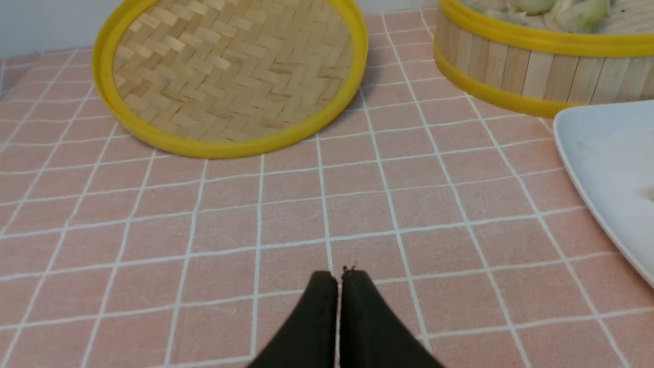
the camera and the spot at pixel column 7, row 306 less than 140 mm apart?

no

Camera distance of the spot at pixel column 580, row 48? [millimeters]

349 mm

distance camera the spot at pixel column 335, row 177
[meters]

0.362 m

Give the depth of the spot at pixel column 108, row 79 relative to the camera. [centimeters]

43.3 cm

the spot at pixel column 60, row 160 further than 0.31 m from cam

yes

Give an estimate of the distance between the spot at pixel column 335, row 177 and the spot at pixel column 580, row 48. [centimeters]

20.8 cm

